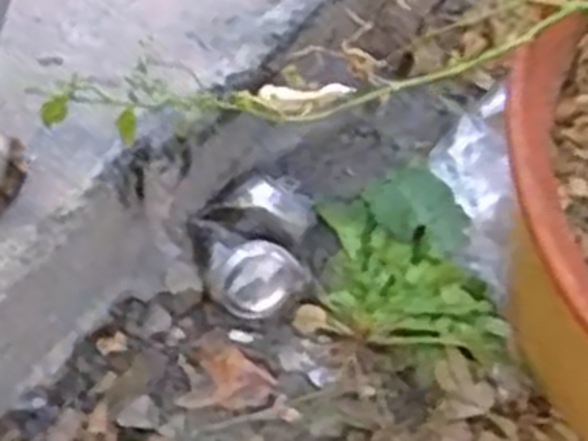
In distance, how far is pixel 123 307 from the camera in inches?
29.63

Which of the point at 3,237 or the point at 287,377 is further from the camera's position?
the point at 287,377

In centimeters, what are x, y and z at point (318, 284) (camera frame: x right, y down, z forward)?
(1.8, 4.6, 77.4)

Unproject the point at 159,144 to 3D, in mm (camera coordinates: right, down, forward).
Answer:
(-82, -47, 664)

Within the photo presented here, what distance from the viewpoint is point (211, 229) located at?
746 millimetres

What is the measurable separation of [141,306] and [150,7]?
0.209 m

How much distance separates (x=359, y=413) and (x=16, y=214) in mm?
272

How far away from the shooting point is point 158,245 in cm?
72.8

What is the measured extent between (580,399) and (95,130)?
0.350 m

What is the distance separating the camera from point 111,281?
2.392ft

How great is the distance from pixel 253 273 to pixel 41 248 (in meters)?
0.168

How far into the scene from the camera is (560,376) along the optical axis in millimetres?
708

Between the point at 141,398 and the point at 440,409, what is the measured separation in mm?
212

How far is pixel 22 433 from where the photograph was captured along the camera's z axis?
2.242 feet

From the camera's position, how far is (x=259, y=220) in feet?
2.442

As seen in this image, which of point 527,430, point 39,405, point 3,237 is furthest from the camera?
point 527,430

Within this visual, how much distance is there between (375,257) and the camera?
0.755m

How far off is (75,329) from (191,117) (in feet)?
0.536

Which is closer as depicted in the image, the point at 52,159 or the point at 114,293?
the point at 52,159

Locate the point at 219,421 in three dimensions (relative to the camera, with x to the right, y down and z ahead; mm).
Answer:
(-50, 134, 720)

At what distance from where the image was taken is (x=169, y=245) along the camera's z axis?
731 mm

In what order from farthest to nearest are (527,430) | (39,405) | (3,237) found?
(527,430) → (39,405) → (3,237)

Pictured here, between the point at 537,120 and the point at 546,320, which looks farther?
the point at 546,320
